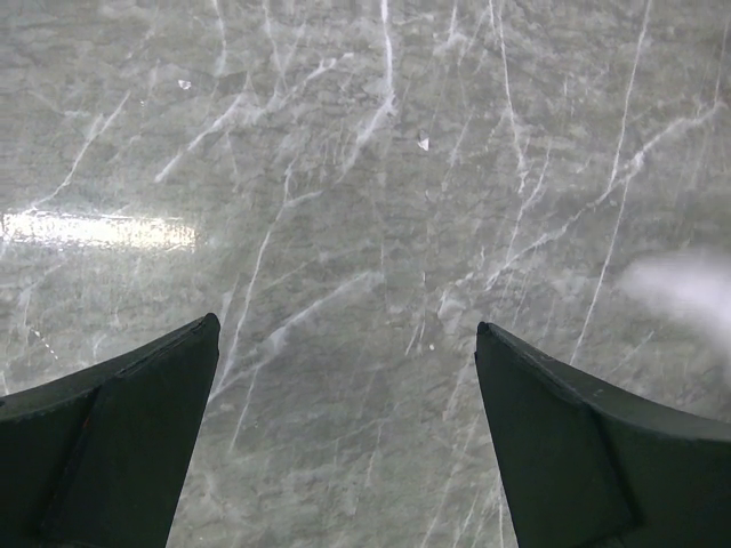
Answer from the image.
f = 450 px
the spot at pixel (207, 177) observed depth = 0.29 m.
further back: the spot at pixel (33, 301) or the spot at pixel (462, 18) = The spot at pixel (462, 18).
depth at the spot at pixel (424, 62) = 0.35 m.
